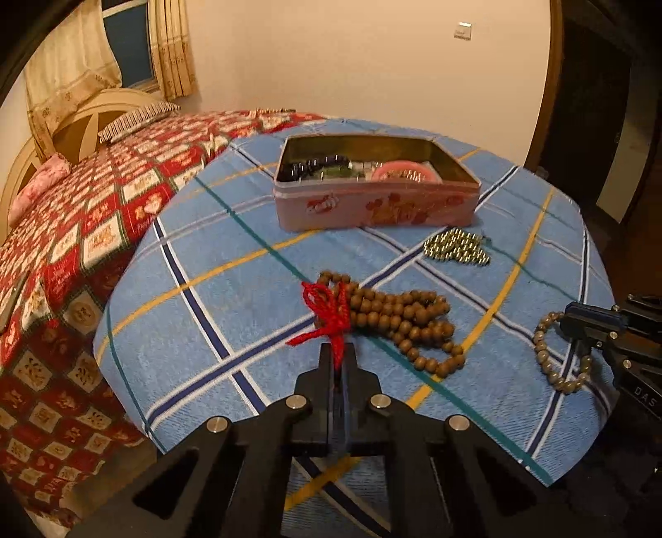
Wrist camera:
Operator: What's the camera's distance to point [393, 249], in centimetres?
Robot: 20.7 centimetres
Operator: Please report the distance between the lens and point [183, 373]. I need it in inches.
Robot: 4.9 inches
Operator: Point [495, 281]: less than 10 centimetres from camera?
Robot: No
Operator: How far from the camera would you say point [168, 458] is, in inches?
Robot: 1.8 inches
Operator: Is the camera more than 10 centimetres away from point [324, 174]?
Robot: Yes
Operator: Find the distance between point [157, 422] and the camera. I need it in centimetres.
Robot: 10.3 centimetres
